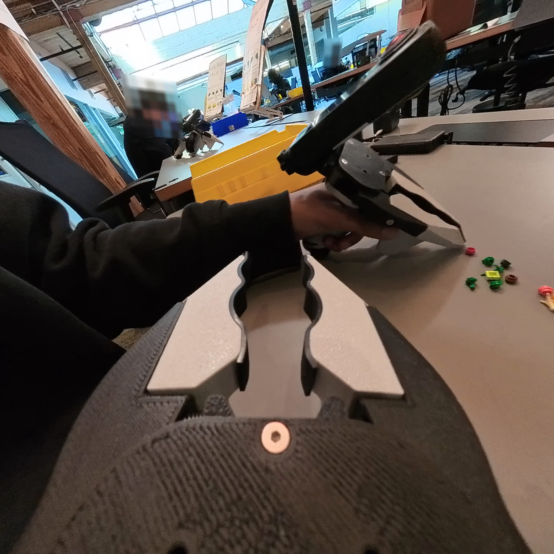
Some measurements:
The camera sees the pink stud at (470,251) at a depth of 223 millimeters.
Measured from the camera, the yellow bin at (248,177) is 456 millimeters away.
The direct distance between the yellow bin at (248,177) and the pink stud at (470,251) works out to 377 millimeters.
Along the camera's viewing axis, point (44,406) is 185 millimeters out.
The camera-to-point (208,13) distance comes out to 4785 millimeters.
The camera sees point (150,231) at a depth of 258 millimeters.
